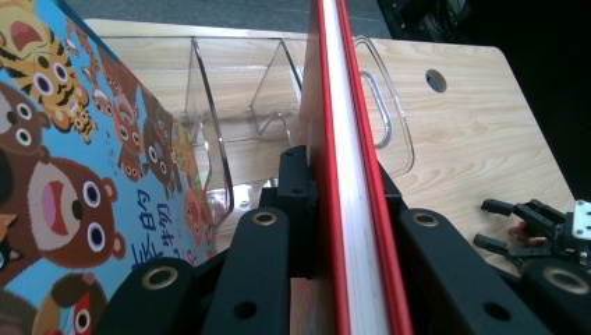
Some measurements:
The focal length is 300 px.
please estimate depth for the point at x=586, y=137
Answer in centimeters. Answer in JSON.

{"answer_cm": 101.3}

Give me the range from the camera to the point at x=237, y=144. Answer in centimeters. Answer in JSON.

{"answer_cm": 36.6}

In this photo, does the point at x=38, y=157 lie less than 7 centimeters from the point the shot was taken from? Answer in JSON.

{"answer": false}

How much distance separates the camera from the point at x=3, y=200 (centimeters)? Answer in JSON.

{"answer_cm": 8.9}

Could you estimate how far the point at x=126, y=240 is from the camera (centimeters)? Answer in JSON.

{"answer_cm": 14.7}

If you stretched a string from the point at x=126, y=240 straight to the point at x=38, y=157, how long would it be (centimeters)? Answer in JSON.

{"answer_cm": 5.8}

